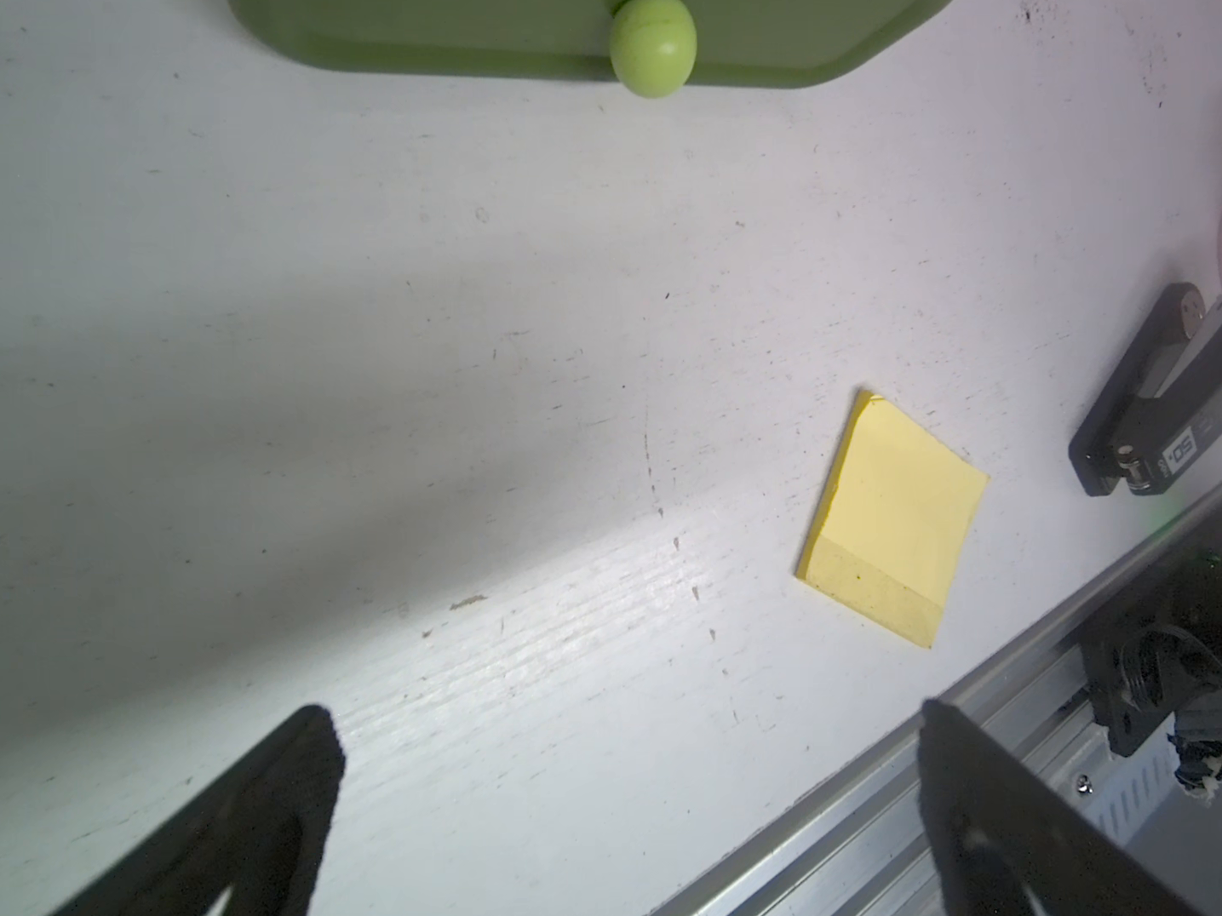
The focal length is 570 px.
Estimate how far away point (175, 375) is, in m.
0.14
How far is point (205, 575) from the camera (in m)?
0.14
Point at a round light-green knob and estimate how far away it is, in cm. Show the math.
Position in the image: (652, 31)
Endpoints: (610, 45), (696, 45)
Apparent span = 696 − 610 = 86 px
Physical span ≈ 2.3 cm
Depth = focal length × physical span / apparent span = 570 × 2.3 / 86 = 15.2 cm
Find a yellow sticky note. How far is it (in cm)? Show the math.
Position in the image: (902, 493)
Endpoints: (862, 614), (925, 431)
Apparent span = √((925 − 862)² + (614 − 431)²) = 194 px
Physical span ≈ 7.8 cm
Depth = focal length × physical span / apparent span = 570 × 7.8 / 194 = 22.9 cm
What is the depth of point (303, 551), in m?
0.15
